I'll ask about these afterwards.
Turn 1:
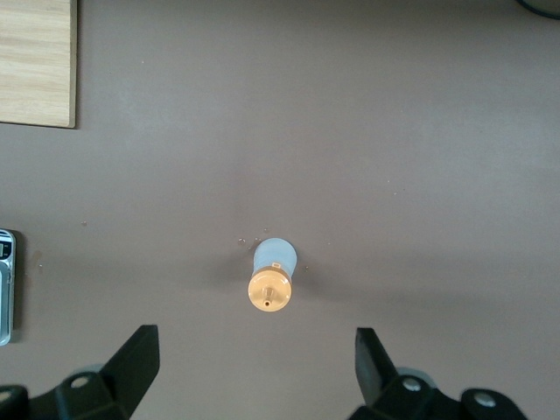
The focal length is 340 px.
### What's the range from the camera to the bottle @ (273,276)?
The camera is 41.2cm from the bottle @ (273,276).

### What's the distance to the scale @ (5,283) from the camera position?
The camera is 55.9cm from the scale @ (5,283).

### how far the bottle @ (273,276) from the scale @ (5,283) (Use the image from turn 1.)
Roughly 47.6cm.

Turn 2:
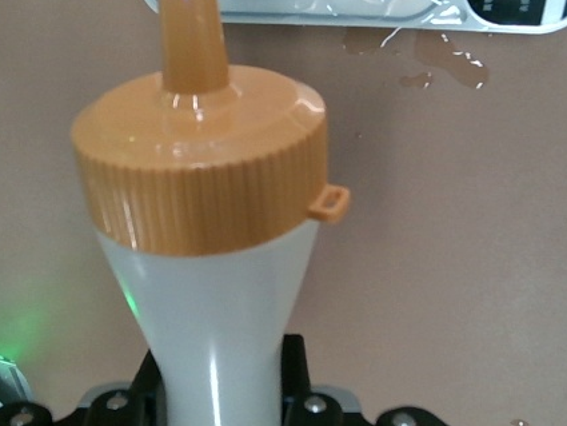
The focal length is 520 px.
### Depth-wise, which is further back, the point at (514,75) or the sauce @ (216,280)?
It would be the point at (514,75).

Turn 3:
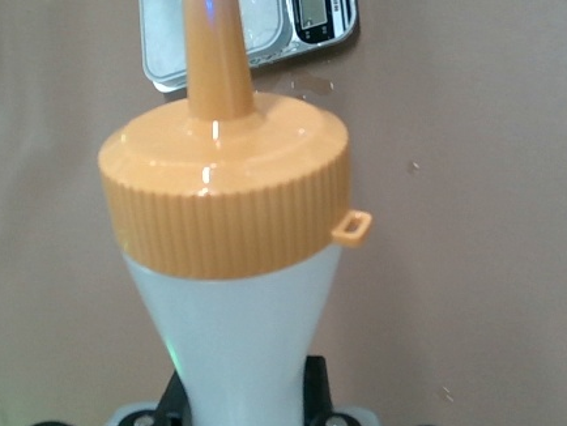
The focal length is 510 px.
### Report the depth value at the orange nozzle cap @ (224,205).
The camera is 9.0cm from the orange nozzle cap @ (224,205).

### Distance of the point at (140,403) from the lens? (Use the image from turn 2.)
Roughly 12.1cm.

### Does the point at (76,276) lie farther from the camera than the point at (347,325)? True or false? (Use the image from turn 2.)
true

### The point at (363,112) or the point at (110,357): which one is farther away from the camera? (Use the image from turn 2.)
The point at (110,357) is further away.

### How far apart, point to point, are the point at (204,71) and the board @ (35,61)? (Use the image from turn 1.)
About 26.2cm, straight-line.

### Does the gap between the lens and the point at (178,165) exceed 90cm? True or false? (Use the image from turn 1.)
false

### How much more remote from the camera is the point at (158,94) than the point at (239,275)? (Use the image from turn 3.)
My estimate is 40.2cm.

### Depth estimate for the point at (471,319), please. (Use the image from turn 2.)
It's 33.5cm away.

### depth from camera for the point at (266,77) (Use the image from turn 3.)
Roughly 44.0cm.

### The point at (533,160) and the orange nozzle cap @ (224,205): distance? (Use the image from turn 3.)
They're about 30.8cm apart.

